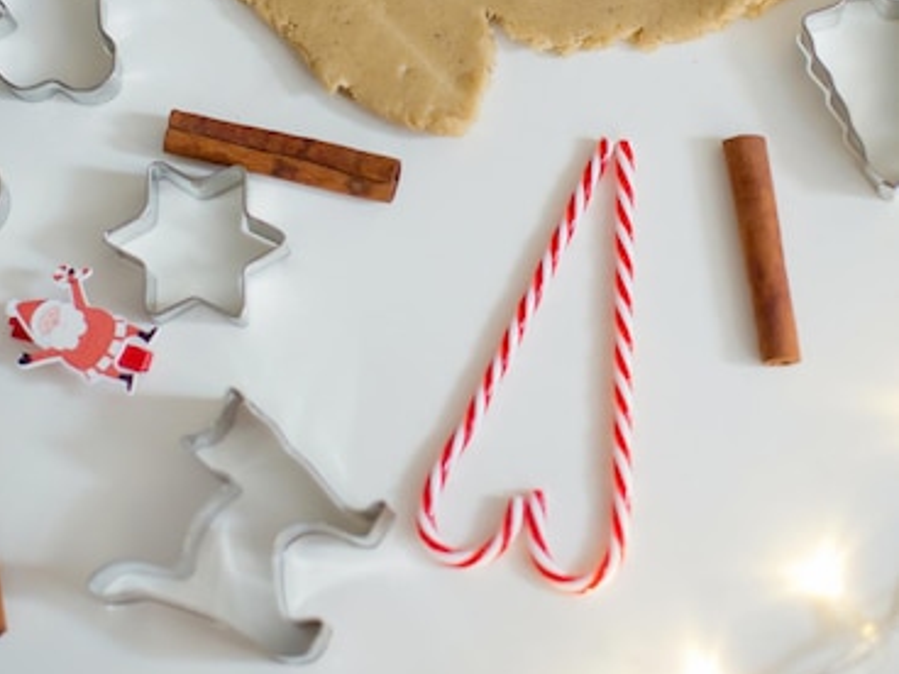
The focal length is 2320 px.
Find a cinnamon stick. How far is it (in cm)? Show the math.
Pixel: (284, 155)
Edge pixels: (167, 130), (396, 181)
Size in pixels = √((396 - 167)² + (181 - 130)²) = 235 px
Physical size ≈ 8.1 cm
Distance from the camera = focal length × physical size / size in pixels = 2320 × 8.1 / 235 = 80.0 cm
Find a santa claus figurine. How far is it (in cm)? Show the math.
Pixel: (79, 333)
Edge pixels: (10, 304), (150, 365)
Size in pixels = √((150 - 10)² + (365 - 304)²) = 153 px
Physical size ≈ 5.0 cm
Distance from the camera = focal length × physical size / size in pixels = 2320 × 5.0 / 153 = 75.8 cm
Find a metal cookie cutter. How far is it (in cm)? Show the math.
Pixel: (247, 538)
Edge pixels: (206, 616), (294, 452)
Size in pixels = √((294 - 206)² + (616 - 452)²) = 186 px
Physical size ≈ 6.0 cm
Distance from the camera = focal length × physical size / size in pixels = 2320 × 6.0 / 186 = 74.8 cm
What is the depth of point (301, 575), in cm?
74.5
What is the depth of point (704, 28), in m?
0.798
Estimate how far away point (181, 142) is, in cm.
80.0
